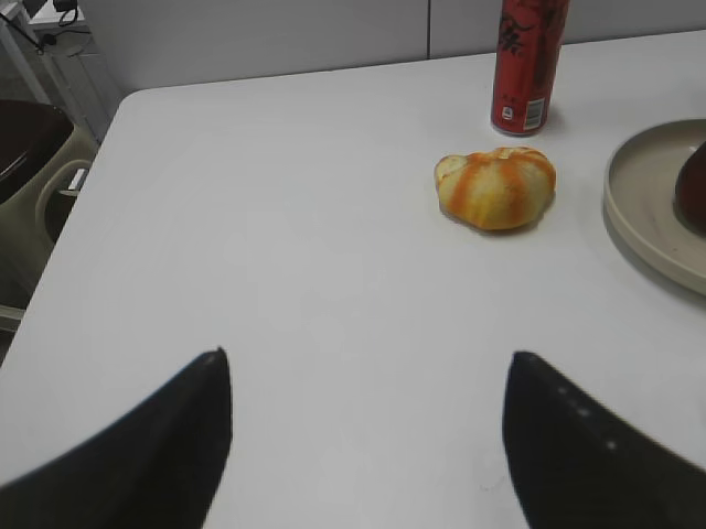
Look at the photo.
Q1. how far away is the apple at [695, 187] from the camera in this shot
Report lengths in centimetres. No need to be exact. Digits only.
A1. 41

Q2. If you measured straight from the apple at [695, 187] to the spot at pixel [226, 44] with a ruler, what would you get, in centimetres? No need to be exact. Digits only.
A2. 50

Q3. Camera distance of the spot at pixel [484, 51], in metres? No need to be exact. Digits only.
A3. 0.66

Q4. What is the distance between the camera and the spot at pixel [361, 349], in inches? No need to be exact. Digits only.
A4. 15

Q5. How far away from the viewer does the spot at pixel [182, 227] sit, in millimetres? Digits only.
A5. 494

